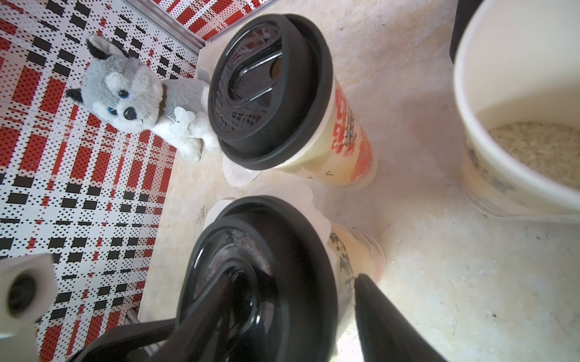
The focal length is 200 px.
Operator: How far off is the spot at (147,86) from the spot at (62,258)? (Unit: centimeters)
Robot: ~42.4 cm
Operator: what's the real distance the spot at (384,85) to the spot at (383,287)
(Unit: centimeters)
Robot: ~21.3 cm
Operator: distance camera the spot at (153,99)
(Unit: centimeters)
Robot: ~35.4 cm
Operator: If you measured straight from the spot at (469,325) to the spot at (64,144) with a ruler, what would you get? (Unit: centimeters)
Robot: ~71.3 cm
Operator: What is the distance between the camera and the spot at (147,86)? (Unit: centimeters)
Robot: ~34.2 cm
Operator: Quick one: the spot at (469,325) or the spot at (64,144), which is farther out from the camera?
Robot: the spot at (64,144)
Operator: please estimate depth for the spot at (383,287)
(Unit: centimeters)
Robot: ~20.7 cm
